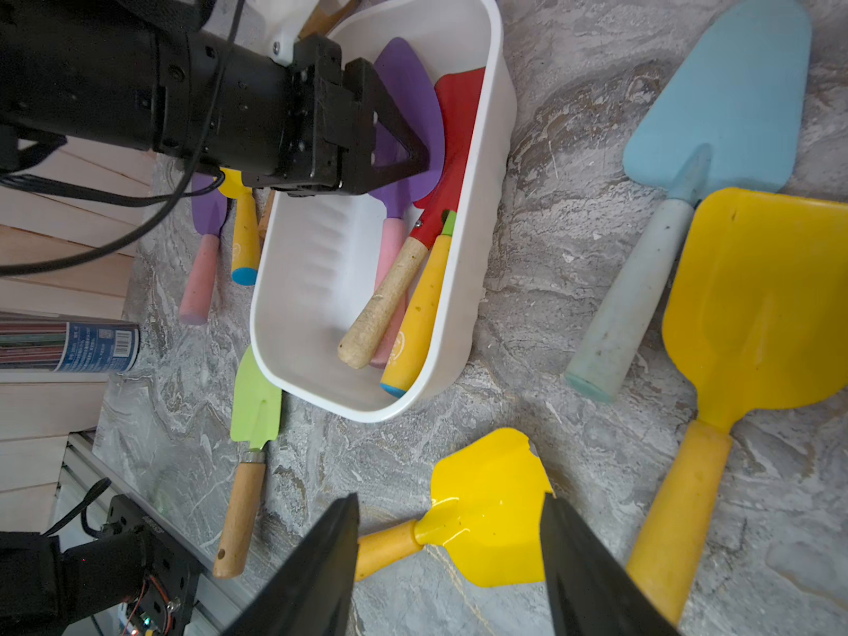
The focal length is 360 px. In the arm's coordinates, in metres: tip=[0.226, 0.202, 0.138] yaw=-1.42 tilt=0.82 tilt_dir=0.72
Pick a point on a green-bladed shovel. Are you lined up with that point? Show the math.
Green-bladed shovel: at (424, 308)
Spot straight below the gripper: (566, 449)
Offset right in the image: about -0.075 m
Offset up in the image: about 0.077 m
Image right, in the arm's axes = (cos(yaw), sin(yaw)) = (cos(-1.42), sin(-1.42)) = (0.150, -0.989)
Image up, in the arm's axes = (-sin(yaw), cos(yaw)) = (0.989, 0.150)
Move = offset right * image right + offset up * image up = -0.075 * (0.150, -0.989) + 0.077 * (0.989, 0.150) = (0.065, 0.086) m
Target = tip + move = (0.226, 0.202) + (0.065, 0.086) = (0.291, 0.288) m
Distance to move = sqrt(0.065^2 + 0.086^2) = 0.108 m
Lined up (within 0.02 m)? 0.108 >= 0.02, so no
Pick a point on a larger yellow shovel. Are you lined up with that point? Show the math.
Larger yellow shovel: at (791, 308)
Spot straight below the gripper: (566, 449)
Offset right in the image: about 0.104 m
Offset up in the image: about 0.065 m
Image right, in the arm's axes = (cos(yaw), sin(yaw)) = (cos(-1.42), sin(-1.42)) = (0.150, -0.989)
Image up, in the arm's axes = (-sin(yaw), cos(yaw)) = (0.989, 0.150)
Move = offset right * image right + offset up * image up = 0.104 * (0.150, -0.989) + 0.065 * (0.989, 0.150) = (0.080, -0.093) m
Target = tip + move = (0.226, 0.202) + (0.080, -0.093) = (0.306, 0.109) m
Distance to move = sqrt(0.080^2 + (-0.093)^2) = 0.123 m
Lined up (within 0.02 m)? 0.123 >= 0.02, so no
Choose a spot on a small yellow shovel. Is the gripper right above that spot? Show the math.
Small yellow shovel: at (487, 529)
Spot straight below the gripper: (566, 449)
Offset right in the image: about -0.048 m
Offset up in the image: about -0.046 m
Image right, in the arm's axes = (cos(yaw), sin(yaw)) = (cos(-1.42), sin(-1.42)) = (0.150, -0.989)
Image up, in the arm's axes = (-sin(yaw), cos(yaw)) = (0.989, 0.150)
Move = offset right * image right + offset up * image up = -0.048 * (0.150, -0.989) + (-0.046) * (0.989, 0.150) = (-0.053, 0.041) m
Target = tip + move = (0.226, 0.202) + (-0.053, 0.041) = (0.173, 0.243) m
Distance to move = sqrt((-0.053)^2 + 0.041^2) = 0.067 m
Lined up (within 0.02 m)? 0.067 >= 0.02, so no
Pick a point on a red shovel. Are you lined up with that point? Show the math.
Red shovel: at (459, 109)
Spot straight below the gripper: (566, 449)
Offset right in the image: about -0.056 m
Offset up in the image: about 0.211 m
Image right, in the arm's axes = (cos(yaw), sin(yaw)) = (cos(-1.42), sin(-1.42)) = (0.150, -0.989)
Image up, in the arm's axes = (-sin(yaw), cos(yaw)) = (0.989, 0.150)
Move = offset right * image right + offset up * image up = -0.056 * (0.150, -0.989) + 0.211 * (0.989, 0.150) = (0.200, 0.087) m
Target = tip + move = (0.226, 0.202) + (0.200, 0.087) = (0.426, 0.289) m
Distance to move = sqrt(0.200^2 + 0.087^2) = 0.218 m
Lined up (within 0.02 m)? 0.218 >= 0.02, so no
